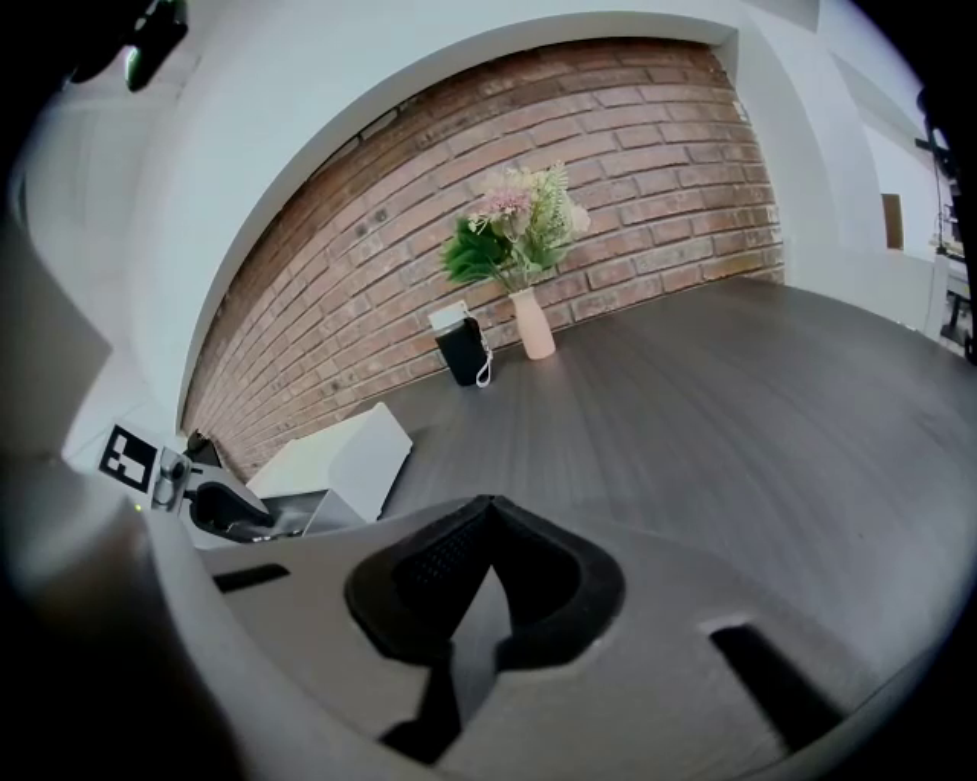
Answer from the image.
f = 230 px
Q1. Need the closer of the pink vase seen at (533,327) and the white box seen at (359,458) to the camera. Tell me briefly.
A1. Should be the white box.

